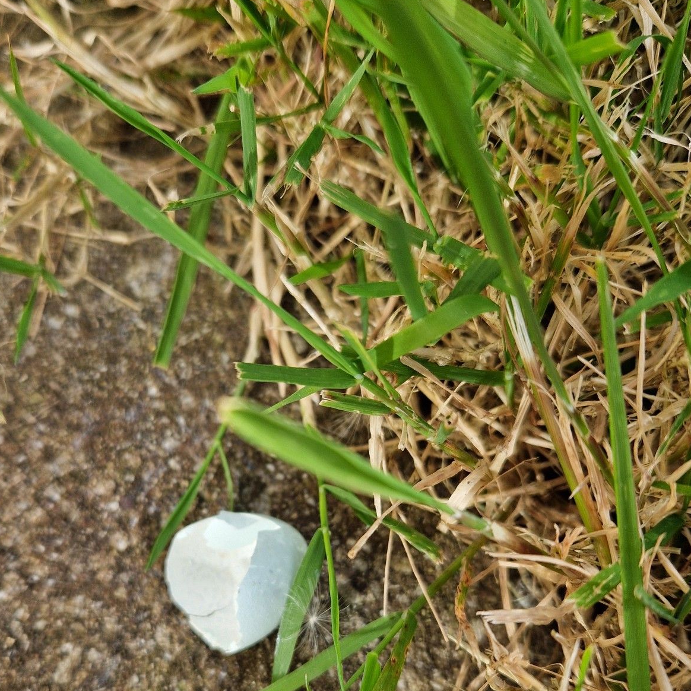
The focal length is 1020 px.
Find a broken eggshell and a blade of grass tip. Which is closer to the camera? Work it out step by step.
Broken eggshell: pixel (233, 576), depth ≈ 15.7 cm
Blade of grass tip: pixel (634, 584), depth ≈ 12.3 cm
Depths: 12.3 < 15.7
Answer: blade of grass tip
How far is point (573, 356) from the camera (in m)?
0.15
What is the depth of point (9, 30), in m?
0.18
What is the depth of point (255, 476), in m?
0.17
